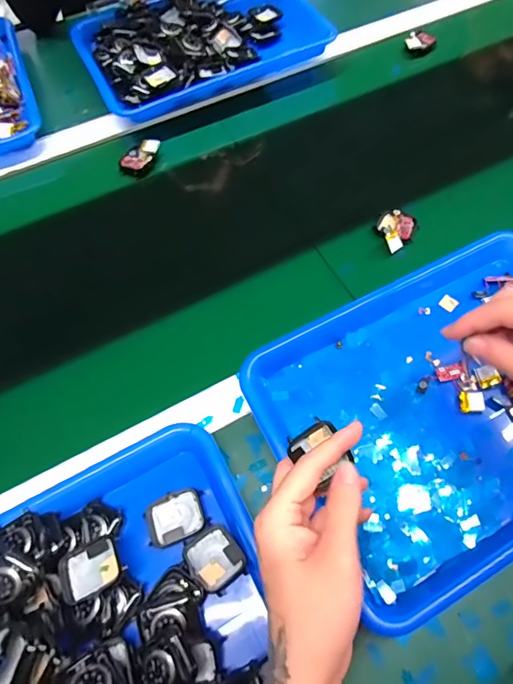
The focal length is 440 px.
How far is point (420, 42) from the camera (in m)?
0.682
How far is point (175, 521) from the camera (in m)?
0.361
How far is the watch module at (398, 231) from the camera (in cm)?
51.0
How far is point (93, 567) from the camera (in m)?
0.330
